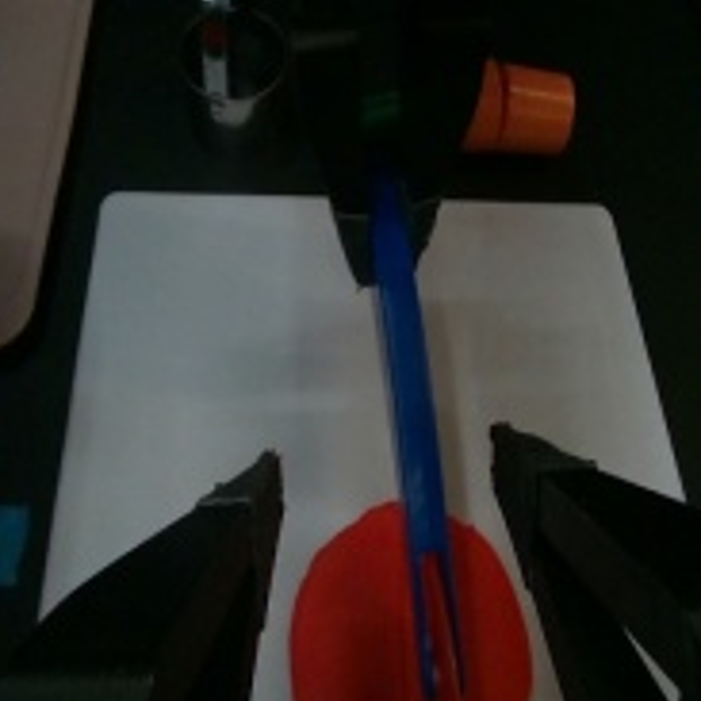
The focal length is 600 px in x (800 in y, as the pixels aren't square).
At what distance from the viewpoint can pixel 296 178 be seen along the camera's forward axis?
335 mm

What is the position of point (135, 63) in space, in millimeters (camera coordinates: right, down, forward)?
(-126, -127, 362)

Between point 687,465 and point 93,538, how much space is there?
275 millimetres

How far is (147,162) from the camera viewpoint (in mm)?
333

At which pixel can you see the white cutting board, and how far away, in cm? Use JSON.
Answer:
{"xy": [193, 339], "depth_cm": 29.2}

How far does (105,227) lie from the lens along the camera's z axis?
1.027 ft

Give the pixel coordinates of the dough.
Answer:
(411, 653)

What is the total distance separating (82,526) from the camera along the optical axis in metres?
0.253

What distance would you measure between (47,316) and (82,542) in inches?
3.56

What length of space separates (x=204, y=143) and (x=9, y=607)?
197 millimetres

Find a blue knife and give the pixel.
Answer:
[407, 377]

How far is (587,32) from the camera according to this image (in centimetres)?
40.5

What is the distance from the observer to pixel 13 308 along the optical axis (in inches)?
11.46

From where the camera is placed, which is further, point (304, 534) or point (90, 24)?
point (90, 24)

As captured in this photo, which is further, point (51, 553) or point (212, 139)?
point (212, 139)

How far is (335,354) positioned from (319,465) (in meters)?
0.045

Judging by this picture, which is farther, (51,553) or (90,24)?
(90,24)

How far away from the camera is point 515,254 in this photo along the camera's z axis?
0.326 meters

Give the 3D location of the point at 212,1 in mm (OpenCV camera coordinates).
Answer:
(-66, -126, 296)

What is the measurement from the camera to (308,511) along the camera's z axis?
0.262 metres
